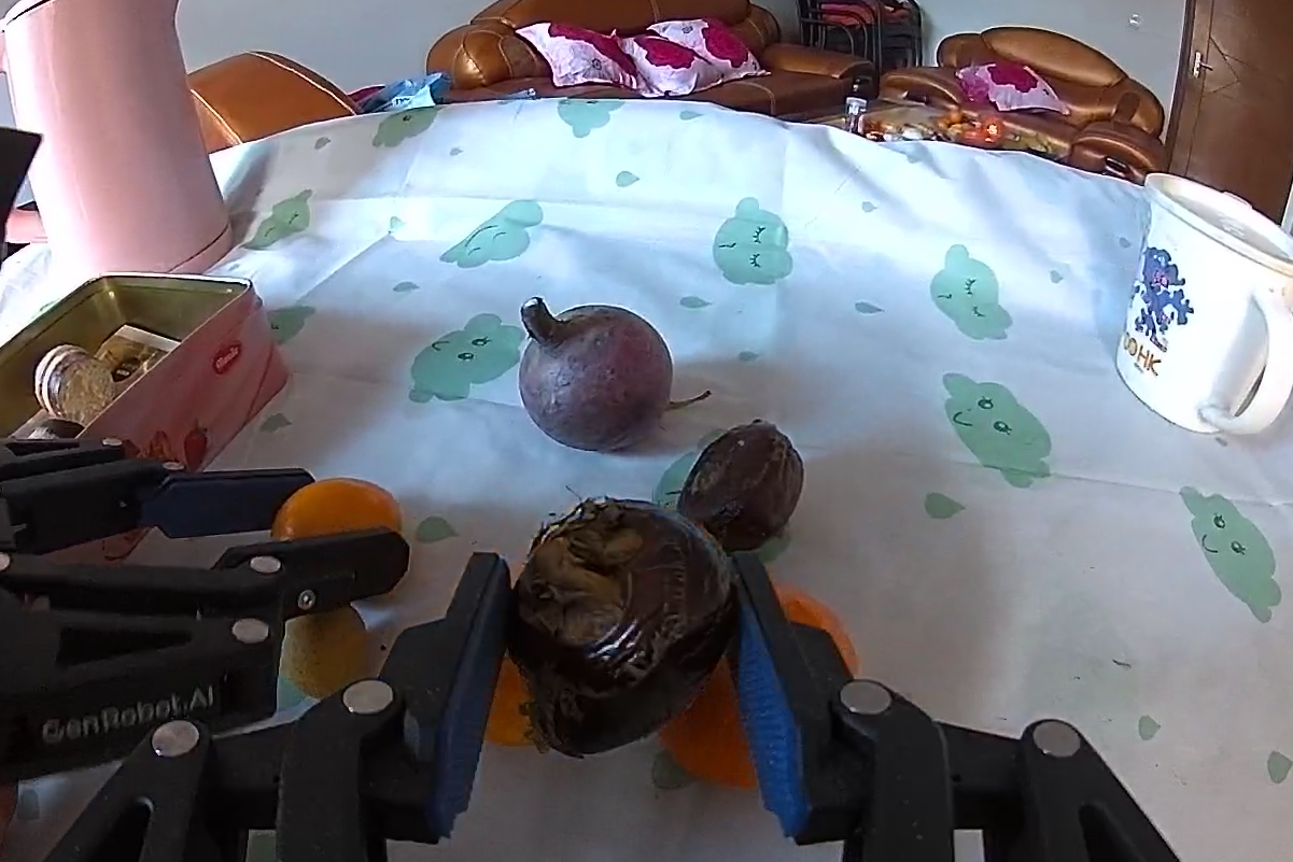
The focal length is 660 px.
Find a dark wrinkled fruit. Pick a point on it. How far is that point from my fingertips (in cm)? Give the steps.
Where the fingertips would meet: at (615, 582), depth ≈ 12.9 cm
Dark wrinkled fruit: at (624, 625), depth ≈ 9.7 cm
Forward = object depth - fingertip depth = 9.7 - 12.9 = -3.2 cm
Right of the fingertips ≈ 0.1 cm
Down from the fingertips ≈ -0.2 cm
Distance = √(forward² + right² + down²) = √((-3.2)² + 0.1² + (-0.2)²) = 3.2 cm
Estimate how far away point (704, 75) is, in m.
2.545
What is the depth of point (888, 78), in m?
2.906
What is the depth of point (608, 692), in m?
0.096
